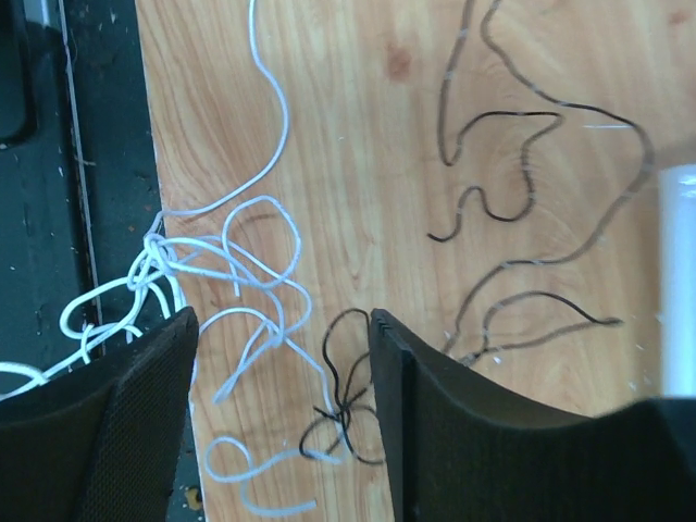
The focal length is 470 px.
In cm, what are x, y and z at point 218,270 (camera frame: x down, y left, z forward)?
(0.4, 5.7, 20.1)

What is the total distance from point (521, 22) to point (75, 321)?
247 millimetres

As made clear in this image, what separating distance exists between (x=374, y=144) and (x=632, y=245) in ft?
0.43

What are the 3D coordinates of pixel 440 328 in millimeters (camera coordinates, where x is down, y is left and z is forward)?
(31, -41, 216)

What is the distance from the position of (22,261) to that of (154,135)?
7.9 cm

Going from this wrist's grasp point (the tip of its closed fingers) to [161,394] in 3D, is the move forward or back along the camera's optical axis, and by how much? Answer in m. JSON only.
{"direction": "back", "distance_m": 0.044}

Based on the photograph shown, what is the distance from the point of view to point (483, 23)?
22.6 cm

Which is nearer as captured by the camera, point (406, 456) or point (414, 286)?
point (406, 456)

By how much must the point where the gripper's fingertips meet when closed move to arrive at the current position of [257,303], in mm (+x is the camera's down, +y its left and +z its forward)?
(0, 20, 55)

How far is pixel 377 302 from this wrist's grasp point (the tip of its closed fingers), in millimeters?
72

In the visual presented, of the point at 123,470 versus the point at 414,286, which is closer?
the point at 123,470

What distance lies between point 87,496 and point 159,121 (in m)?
0.17

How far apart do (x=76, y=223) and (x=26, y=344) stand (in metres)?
0.06

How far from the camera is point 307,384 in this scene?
20.5cm

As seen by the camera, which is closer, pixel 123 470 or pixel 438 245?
pixel 123 470

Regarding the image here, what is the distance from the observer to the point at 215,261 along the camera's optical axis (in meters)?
0.20

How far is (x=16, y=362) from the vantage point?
0.605 feet

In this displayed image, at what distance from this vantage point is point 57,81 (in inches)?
7.62

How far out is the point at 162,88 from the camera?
0.20m

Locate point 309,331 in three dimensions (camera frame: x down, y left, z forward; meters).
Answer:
(0.031, 0.017, 0.206)

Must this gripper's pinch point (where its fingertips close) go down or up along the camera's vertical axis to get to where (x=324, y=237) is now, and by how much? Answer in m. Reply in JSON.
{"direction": "up", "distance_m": 0.029}

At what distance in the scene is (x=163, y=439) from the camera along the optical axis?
0.348 ft

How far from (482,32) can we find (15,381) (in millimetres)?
262

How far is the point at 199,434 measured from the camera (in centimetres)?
19.6

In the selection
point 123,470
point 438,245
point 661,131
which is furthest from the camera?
point 661,131

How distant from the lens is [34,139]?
18.9 centimetres

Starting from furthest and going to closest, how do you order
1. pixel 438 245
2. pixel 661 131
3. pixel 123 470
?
1. pixel 661 131
2. pixel 438 245
3. pixel 123 470
